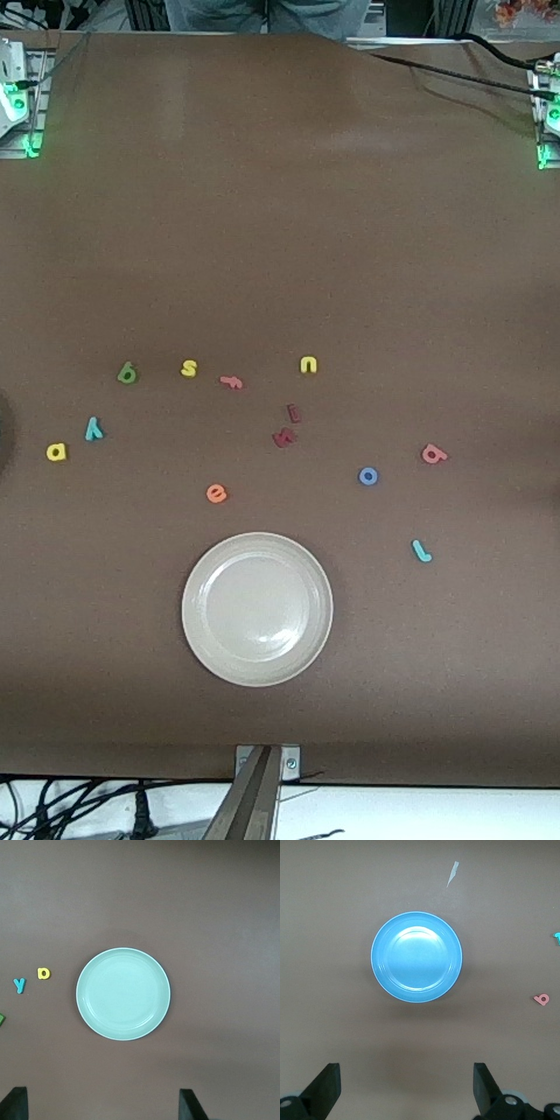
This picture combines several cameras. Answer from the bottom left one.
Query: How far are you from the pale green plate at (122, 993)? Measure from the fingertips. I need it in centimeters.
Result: 40.6 centimeters
